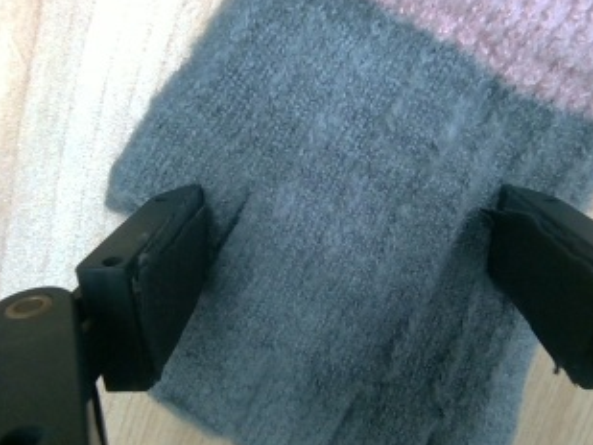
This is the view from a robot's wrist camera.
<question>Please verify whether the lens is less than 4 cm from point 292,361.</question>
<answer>no</answer>
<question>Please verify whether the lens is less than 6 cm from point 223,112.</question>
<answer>no</answer>
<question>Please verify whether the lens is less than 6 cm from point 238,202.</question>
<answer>no</answer>
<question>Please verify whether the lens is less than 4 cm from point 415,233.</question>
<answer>no</answer>
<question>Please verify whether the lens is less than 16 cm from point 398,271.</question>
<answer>yes</answer>
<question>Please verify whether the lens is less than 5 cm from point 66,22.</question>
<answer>no</answer>
